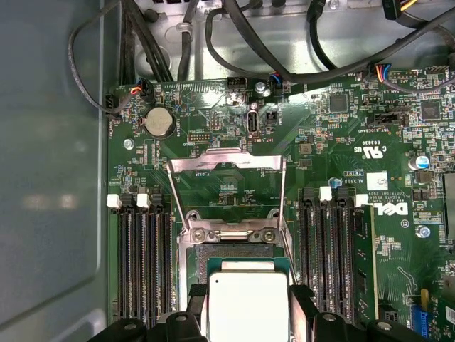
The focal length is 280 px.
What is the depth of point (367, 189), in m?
0.183
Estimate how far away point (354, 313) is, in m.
0.177
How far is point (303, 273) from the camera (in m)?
0.182
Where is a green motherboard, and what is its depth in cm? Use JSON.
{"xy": [372, 242], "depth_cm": 15.0}
